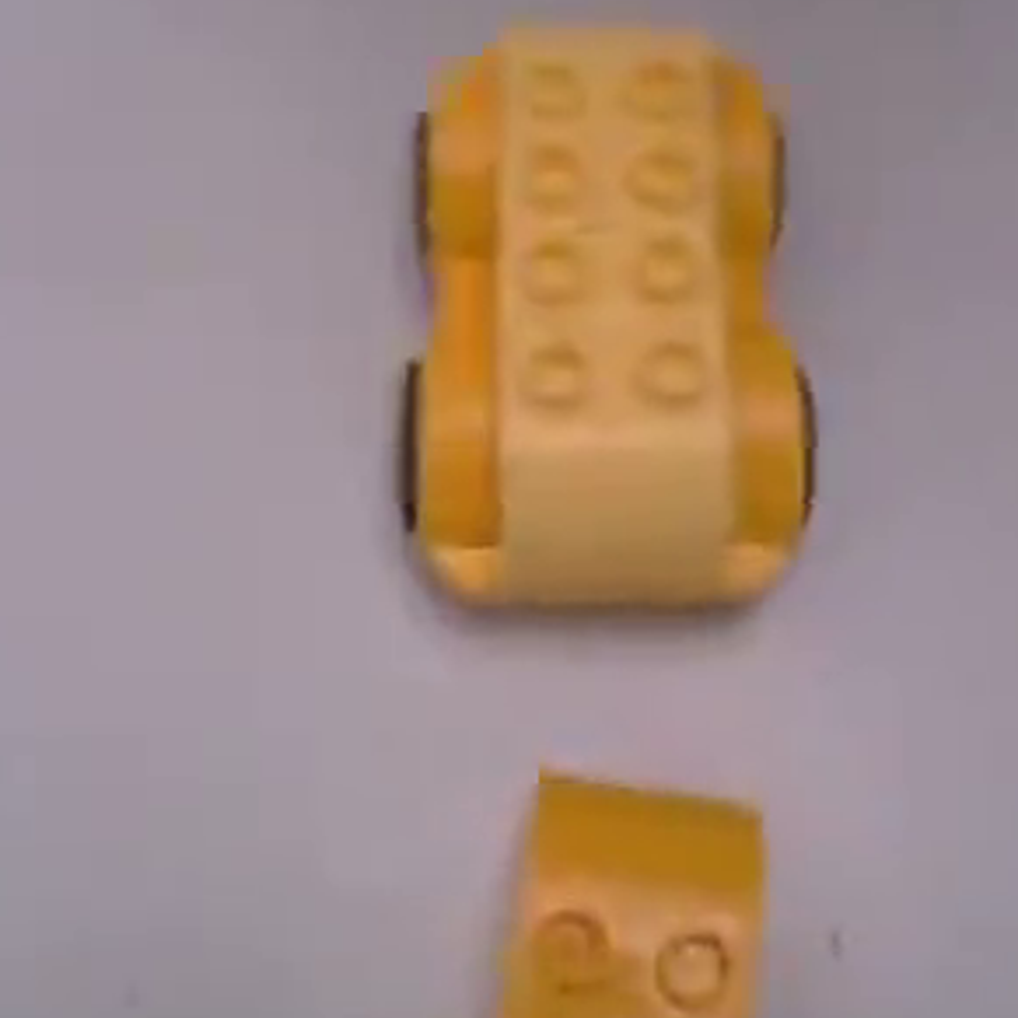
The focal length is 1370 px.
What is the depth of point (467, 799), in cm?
20.1
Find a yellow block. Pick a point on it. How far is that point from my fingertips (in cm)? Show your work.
Where the fingertips would meet: pixel (575, 845), depth ≈ 9.5 cm
Yellow block: pixel (627, 1002), depth ≈ 17.2 cm
Forward = object depth - fingertip depth = 17.2 - 9.5 = 7.7 cm
Right of the fingertips ≈ 0.7 cm
Down from the fingertips ≈ 4.8 cm
Distance = √(forward² + right² + down²) = √(7.7² + 0.7² + 4.8²) = 9.1 cm
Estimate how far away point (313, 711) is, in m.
0.206
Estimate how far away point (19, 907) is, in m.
0.193
